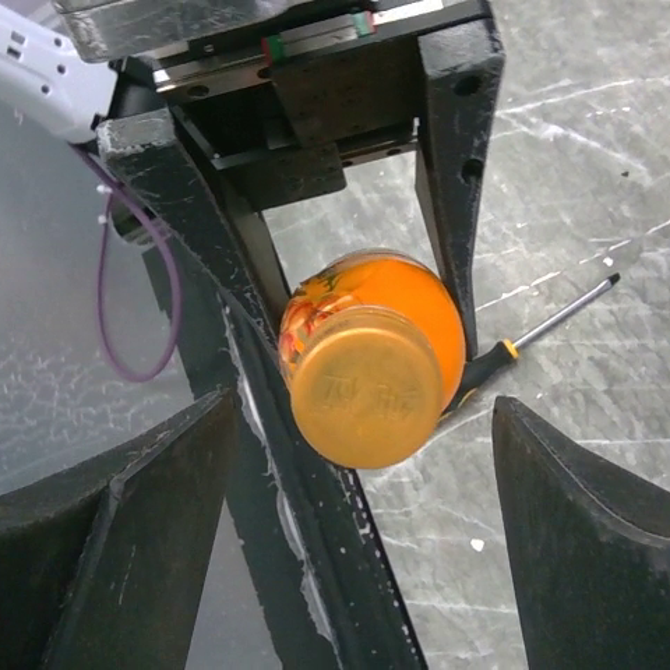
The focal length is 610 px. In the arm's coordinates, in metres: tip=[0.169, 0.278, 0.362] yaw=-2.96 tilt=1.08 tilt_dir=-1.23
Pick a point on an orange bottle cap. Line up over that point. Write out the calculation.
Orange bottle cap: pixel (366, 383)
Where the gripper would land: (369, 410)
Offset right in the picture ≈ -0.001 m
Offset up in the picture ≈ 0.006 m
Picture right, in the arm's axes = (cos(yaw), sin(yaw)) = (cos(-2.96), sin(-2.96)) = (-0.984, -0.181)
Picture up, in the arm's axes = (-sin(yaw), cos(yaw)) = (0.181, -0.984)
Move = offset right · picture right + offset up · picture up = -0.001 · (-0.984, -0.181) + 0.006 · (0.181, -0.984) = (0.002, -0.006) m
Goal = tip + move = (0.169, 0.278) + (0.002, -0.006) = (0.171, 0.272) m
Distance to move = √(0.002² + (-0.006)²) = 0.006 m
Lined up to begin with (within 0.02 m)? 0.006 < 0.02, so yes
